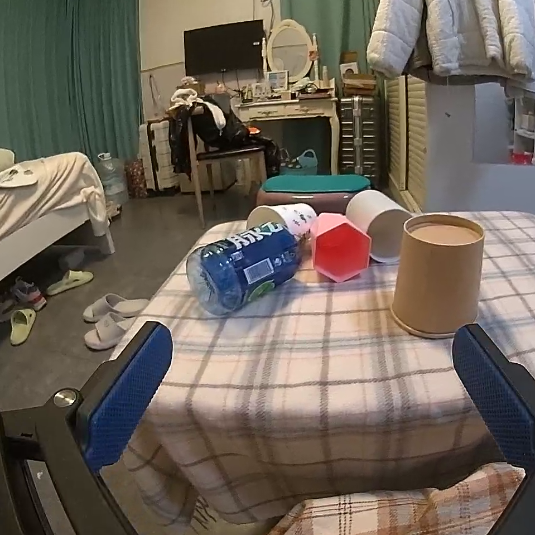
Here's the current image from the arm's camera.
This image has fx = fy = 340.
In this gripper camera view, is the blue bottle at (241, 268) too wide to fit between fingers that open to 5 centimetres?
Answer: Yes.
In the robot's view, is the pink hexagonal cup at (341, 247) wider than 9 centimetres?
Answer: No.
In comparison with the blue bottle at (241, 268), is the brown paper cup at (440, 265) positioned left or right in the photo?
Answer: Right.
